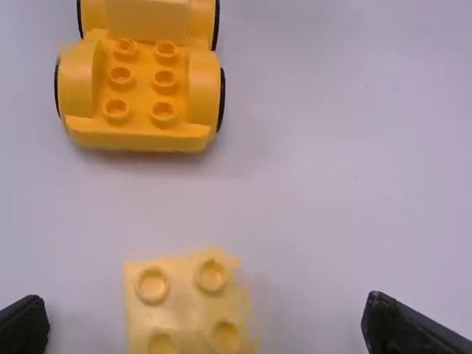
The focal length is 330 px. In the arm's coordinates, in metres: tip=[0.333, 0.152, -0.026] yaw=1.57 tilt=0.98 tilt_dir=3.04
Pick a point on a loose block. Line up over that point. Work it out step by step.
Loose block: at (194, 323)
Where the gripper would land: (204, 312)
Error right in the picture ≈ -0.004 m
Error up in the picture ≈ -0.004 m
Picture right, in the arm's axes = (cos(yaw), sin(yaw)) = (cos(1.57), sin(1.57)) = (0.001, 1.000)
Picture up, in the arm's axes = (-sin(yaw), cos(yaw)) = (-1.000, 0.001)
Move = error right × picture right + error up × picture up = -0.004 × (0.001, 1.000) + (-0.004) × (-1.000, 0.001) = (0.004, -0.004) m
Goal = tip + move = (0.333, 0.152) + (0.004, -0.004) = (0.337, 0.148) m
Distance to move = √(0.004² + (-0.004)²) = 0.006 m
Lined up before the move (within 0.02 m)? 0.006 < 0.02, so yes
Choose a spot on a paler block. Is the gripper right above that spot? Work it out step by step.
Paler block: at (147, 16)
Where the gripper would land: (204, 312)
Error right in the picture ≈ -0.025 m
Error up in the picture ≈ 0.105 m
Picture right, in the arm's axes = (cos(yaw), sin(yaw)) = (cos(1.57), sin(1.57)) = (0.001, 1.000)
Picture up, in the arm's axes = (-sin(yaw), cos(yaw)) = (-1.000, 0.001)
Move = error right × picture right + error up × picture up = -0.025 × (0.001, 1.000) + 0.105 × (-1.000, 0.001) = (-0.105, -0.025) m
Goal = tip + move = (0.333, 0.152) + (-0.105, -0.025) = (0.228, 0.127) m
Distance to move = √((-0.105)² + (-0.025)²) = 0.108 m
Lined up (within 0.02 m)? 0.108 ≥ 0.02, so no
